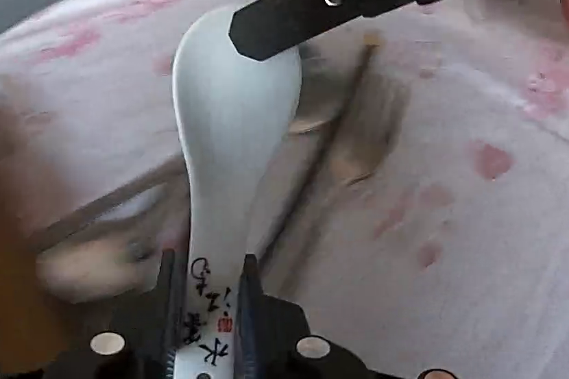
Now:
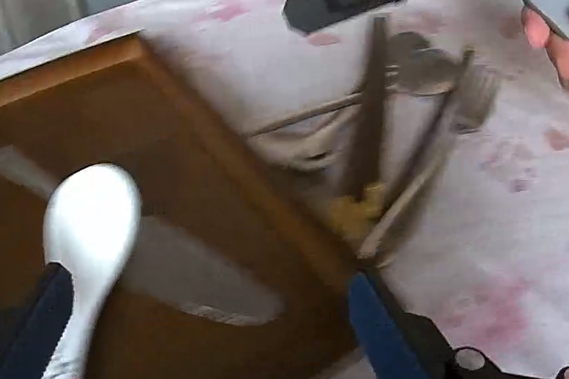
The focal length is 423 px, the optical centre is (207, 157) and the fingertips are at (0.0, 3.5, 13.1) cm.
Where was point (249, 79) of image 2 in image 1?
[96, 136]
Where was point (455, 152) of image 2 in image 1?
[338, 217]
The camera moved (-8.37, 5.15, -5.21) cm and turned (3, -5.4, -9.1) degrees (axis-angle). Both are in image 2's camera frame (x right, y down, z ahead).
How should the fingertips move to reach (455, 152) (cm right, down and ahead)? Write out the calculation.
Match in image 1: (338, 217)
Lens distortion: large, but it mostly cancels out here
Corrected for the turn = (338, 217) rotated by (-3, 5.4, 9.1) degrees = (371, 266)
Parallax in y = 266 - 152 = 114 px
Pixels from centre = 266 - 157 = 109 px
Depth = (focal length × move down - pixels from centre × move ahead) / parallax = (423 × 5.15 - 109 × (-5.21)) / 114 = (2178.45 - (-567.89)) / 114 = 2746.34 / 114 = 24.1 cm
Right of the camera ≈ 16.1 cm
Down from the camera ≈ -0.3 cm
Offset = (right, down, depth) - fingertips = (16.1, -0.3, 24.1) - (0.0, 3.5, 13.1) = (16.1, -3.8, 11.0) cm
Would the fingertips close on that exact spot? no
